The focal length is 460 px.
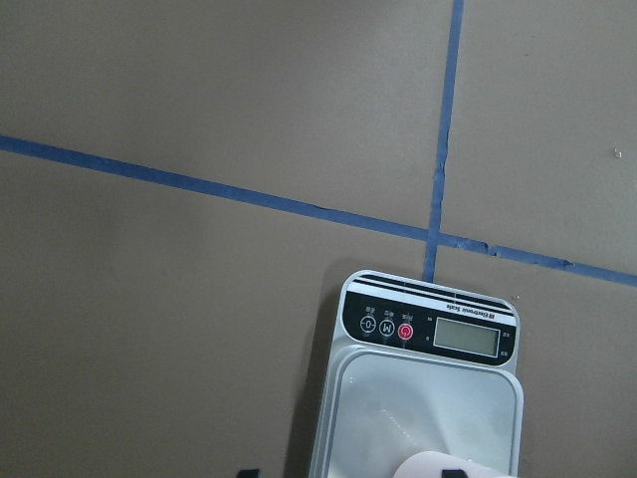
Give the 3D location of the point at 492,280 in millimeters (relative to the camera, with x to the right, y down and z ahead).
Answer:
(144, 32, 385)

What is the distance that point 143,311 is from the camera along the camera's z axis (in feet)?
1.050

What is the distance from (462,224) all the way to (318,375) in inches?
6.71

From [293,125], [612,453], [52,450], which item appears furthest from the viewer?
[612,453]

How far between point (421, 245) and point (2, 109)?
0.319 m

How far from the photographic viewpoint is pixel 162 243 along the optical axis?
329mm

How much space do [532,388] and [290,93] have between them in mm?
311

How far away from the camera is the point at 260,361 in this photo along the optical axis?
0.334 m

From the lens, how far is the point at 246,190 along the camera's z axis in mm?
347

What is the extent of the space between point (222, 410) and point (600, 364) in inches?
12.61

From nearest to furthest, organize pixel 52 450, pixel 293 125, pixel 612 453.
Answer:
pixel 52 450 < pixel 293 125 < pixel 612 453

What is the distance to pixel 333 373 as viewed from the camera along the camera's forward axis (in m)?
0.322

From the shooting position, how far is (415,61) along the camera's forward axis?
0.394m

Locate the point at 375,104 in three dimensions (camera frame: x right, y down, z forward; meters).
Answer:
(0.047, -0.113, 0.380)

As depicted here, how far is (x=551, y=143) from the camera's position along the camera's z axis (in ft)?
1.364

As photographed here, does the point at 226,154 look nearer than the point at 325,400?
No

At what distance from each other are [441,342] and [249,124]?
21.9cm

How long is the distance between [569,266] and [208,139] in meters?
0.322

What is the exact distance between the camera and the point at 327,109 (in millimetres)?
370

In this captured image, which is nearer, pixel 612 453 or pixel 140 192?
pixel 140 192

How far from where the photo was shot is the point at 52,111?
322 mm

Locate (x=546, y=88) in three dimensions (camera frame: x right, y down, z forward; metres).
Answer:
(0.208, -0.140, 0.422)
